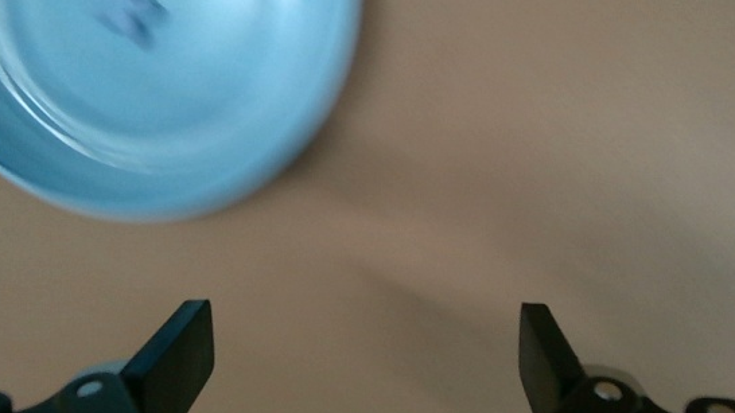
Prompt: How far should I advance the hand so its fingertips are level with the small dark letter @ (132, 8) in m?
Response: 0.076 m.

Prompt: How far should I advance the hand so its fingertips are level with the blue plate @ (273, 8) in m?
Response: 0.072 m.

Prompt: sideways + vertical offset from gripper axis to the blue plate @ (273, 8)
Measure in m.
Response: Left: 0.044 m, up: 0.111 m.

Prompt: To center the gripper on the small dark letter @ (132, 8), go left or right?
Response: Left.

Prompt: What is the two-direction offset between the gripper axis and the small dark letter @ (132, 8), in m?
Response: Left: 0.108 m, up: 0.112 m.

